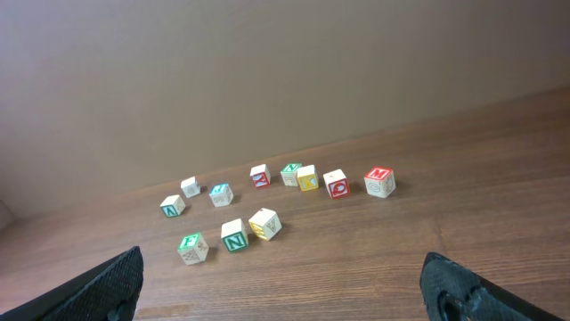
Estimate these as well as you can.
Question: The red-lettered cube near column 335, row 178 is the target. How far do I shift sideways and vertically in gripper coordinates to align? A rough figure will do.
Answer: Move 8 cm right and 14 cm down.

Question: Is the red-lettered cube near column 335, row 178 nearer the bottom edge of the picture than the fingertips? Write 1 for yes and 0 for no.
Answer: 0.

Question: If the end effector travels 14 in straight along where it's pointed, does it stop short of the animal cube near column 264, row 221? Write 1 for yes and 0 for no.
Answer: 0

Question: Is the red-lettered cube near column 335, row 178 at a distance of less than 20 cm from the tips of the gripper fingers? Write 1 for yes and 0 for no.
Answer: 0

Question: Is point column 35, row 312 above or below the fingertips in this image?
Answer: Point column 35, row 312 appears below the fingertips in the image.

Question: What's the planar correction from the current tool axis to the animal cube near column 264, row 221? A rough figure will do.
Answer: Shift 3 cm left and 17 cm down.

